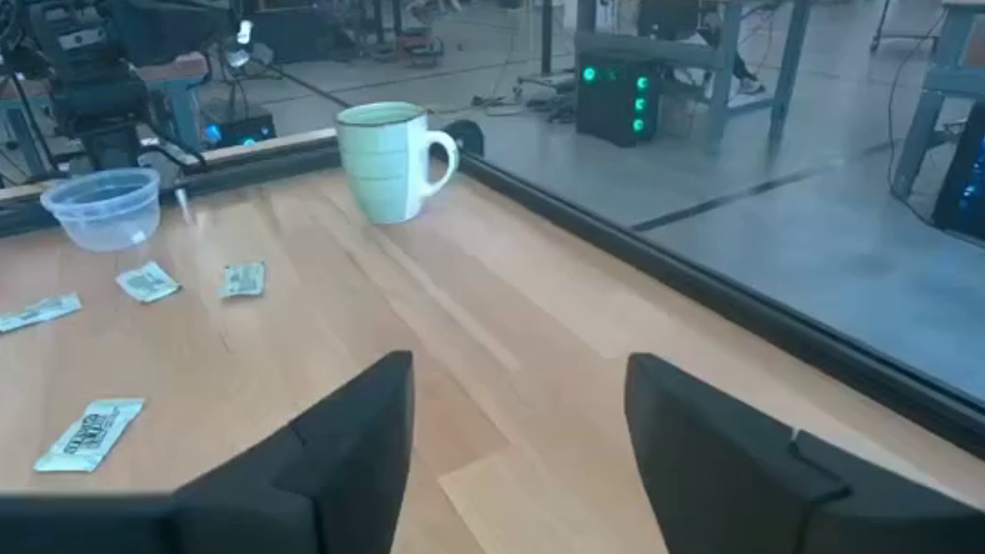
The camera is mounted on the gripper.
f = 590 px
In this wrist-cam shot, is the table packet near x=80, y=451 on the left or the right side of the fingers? left
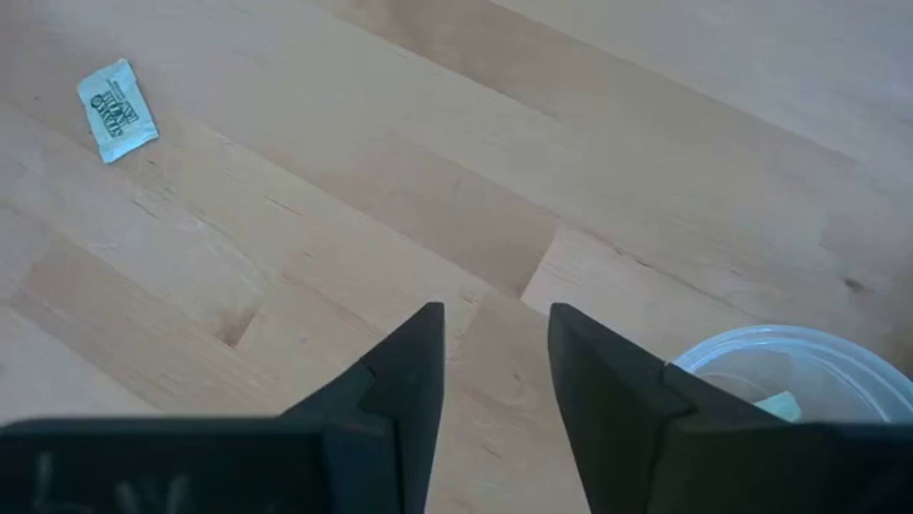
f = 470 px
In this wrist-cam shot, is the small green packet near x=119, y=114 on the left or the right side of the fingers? left
